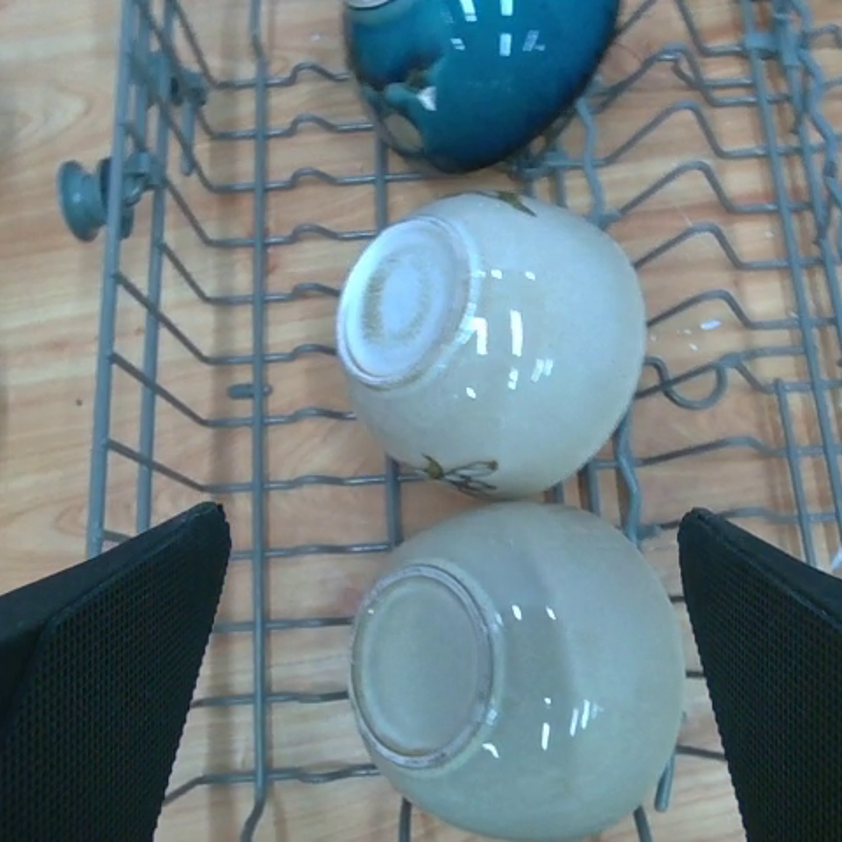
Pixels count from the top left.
the beige bowl at (492,302) grip opening: 10.7 centimetres.
the beige bowl at (492,302) depth: 24.0 centimetres.
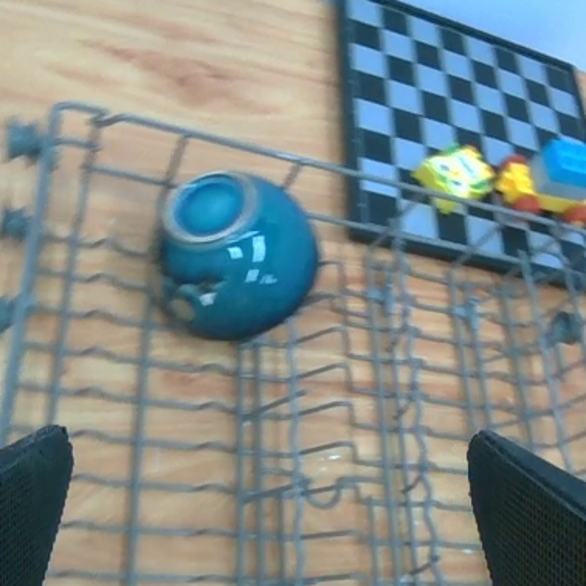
the dark teal bowl at (236,241) grip opening: 10.7 centimetres.
the dark teal bowl at (236,241) depth: 41.7 centimetres.
